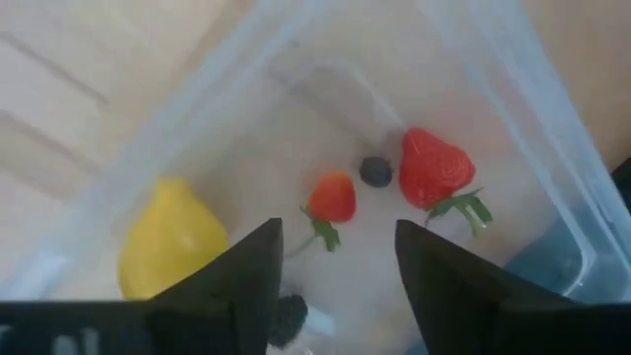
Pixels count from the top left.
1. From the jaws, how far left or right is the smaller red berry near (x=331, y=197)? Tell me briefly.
Roughly 0.3 cm to the left.
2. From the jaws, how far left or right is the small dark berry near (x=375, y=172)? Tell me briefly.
Roughly 1.8 cm to the right.
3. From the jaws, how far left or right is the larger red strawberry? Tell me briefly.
Roughly 3.7 cm to the right.
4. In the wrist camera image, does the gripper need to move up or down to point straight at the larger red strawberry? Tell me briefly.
Up.
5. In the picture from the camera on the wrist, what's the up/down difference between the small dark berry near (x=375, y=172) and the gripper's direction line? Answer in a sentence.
Nudge it 0.4 cm up.
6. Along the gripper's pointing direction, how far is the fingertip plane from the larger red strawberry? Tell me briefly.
Roughly 2.8 cm ahead of the tips.
